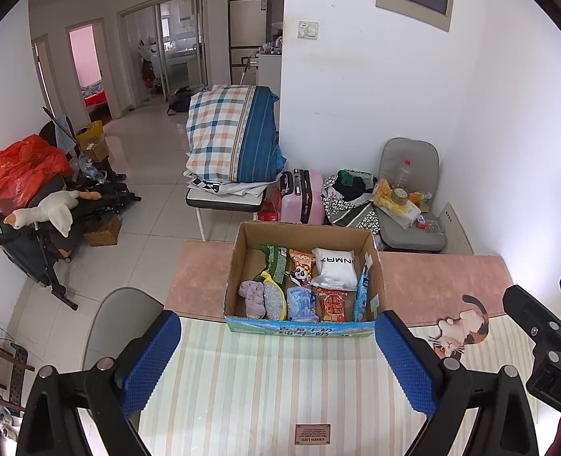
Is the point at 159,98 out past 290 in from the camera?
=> no
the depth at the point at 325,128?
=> 47.7 in
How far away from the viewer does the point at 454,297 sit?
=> 23.4 in
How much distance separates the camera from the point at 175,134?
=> 109.2 in
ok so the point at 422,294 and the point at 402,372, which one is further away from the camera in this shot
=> the point at 422,294
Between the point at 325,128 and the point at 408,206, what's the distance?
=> 23.6 in
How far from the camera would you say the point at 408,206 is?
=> 46.4 in
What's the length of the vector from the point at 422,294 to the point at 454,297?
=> 5.2 in
